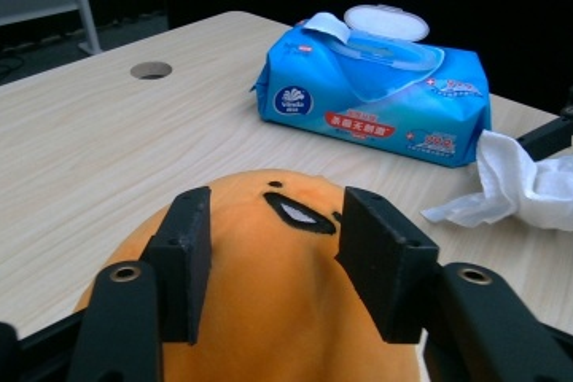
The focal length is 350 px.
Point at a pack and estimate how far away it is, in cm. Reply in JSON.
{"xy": [378, 91], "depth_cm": 28.7}
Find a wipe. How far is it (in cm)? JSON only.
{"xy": [527, 183], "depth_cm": 22.2}
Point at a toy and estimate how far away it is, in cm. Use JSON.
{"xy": [271, 269], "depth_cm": 11.6}
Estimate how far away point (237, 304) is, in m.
0.109
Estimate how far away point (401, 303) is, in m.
0.075
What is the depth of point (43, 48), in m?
1.959
